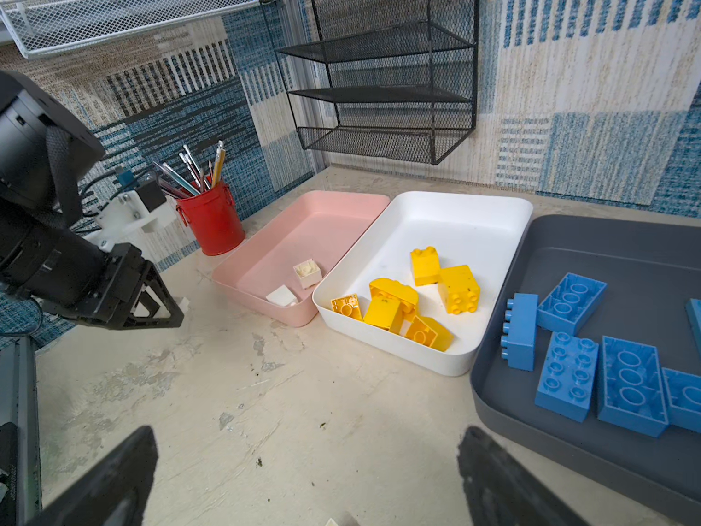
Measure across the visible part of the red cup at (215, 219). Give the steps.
Actual size ≈ 8.6 cm
Edge pixels: (192, 230), (236, 211)
Apparent size = √((236 - 192)² + (230 - 211)²) = 48 px
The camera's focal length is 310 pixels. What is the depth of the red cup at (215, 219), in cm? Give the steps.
Depth = focal length × actual size / apparent size = 310 × 8.6 / 48 = 55.5 cm
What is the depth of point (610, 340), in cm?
25.5
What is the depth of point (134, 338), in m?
0.473
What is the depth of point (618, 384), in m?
0.235
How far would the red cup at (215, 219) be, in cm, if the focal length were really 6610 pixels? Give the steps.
Depth = focal length × actual size / apparent size = 6610 × 8.6 / 48 = 1184.3 cm
